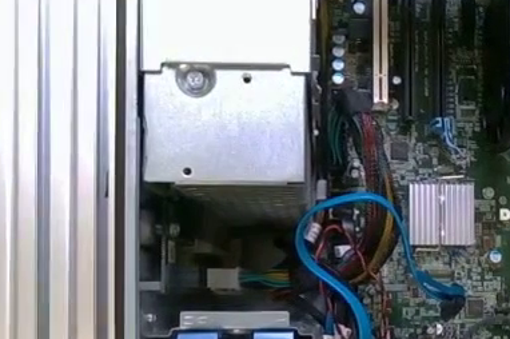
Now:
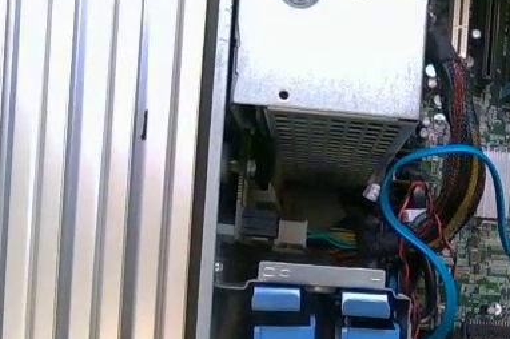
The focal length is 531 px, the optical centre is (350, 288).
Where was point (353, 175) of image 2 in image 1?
[286, 220]
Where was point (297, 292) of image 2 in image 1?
[214, 336]
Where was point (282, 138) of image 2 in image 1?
[203, 200]
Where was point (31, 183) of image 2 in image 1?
[7, 246]
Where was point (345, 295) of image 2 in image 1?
[255, 335]
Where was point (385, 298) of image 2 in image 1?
[290, 335]
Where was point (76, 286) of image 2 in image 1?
[53, 335]
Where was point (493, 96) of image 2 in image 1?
[419, 134]
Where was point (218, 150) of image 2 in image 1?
[133, 222]
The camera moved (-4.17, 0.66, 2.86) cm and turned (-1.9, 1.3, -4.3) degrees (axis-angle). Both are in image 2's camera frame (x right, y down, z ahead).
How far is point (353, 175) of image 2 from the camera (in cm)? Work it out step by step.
Same point in image 1: (286, 220)
Lens distortion: small
Without the rotation = (286, 220) rotated by (1.9, -1.3, 4.3) degrees = (279, 197)
Parallax in x = 279 − 353 = -74 px
Pixels from centre = 279 − 350 = -71 px
Depth = (focal length × move right − pixels from centre × move ahead) / parallax = (531 × (-4.17) − (-71) × 2.86) / (-74) = (-2214.27 − (-203.06)) / (-74) = -2011.21 / (-74) = 27.2 cm
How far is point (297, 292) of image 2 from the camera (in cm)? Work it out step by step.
Same point in image 1: (214, 336)
Lens distortion: small
Without the rotation = (214, 336) rotated by (1.9, -1.3, 4.3) degrees = (199, 308)
Parallax in x = 199 − 297 = -98 px
Pixels from centre = 199 − 350 = -151 px
Depth = (focal length × move right − pixels from centre × move ahead) / parallax = (531 × (-4.17) − (-151) × 2.86) / (-98) = (-2214.27 − (-431.86)) / (-98) = -1782.41 / (-98) = 18.2 cm
